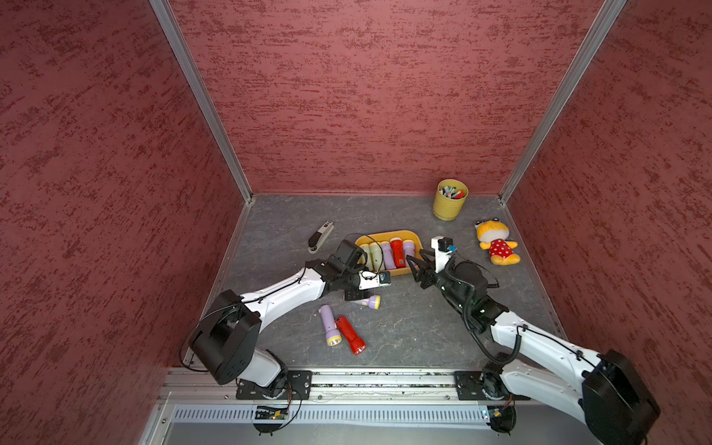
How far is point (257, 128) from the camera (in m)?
1.006
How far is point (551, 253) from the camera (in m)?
0.965
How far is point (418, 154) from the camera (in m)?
1.086
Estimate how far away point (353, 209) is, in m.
1.188
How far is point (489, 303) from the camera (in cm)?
63.6
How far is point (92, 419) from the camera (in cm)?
55.7
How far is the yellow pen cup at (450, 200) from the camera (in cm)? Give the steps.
Edge pixels: (445, 221), (455, 178)
Real span ≈ 17.6 cm
Span in pixels = √((455 - 445)² + (221 - 178)²) = 44 px
Focal length ≈ 270 px
Depth = focal length × real span / span in pixels = 270 × 17.6 / 44 = 108.0 cm
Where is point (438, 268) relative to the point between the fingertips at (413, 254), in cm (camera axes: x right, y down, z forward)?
5.3, 2.6, -7.8
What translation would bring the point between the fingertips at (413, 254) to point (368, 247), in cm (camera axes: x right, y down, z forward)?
-13.0, -0.3, 19.9
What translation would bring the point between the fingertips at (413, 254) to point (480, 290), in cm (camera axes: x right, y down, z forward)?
11.1, 5.2, -20.9
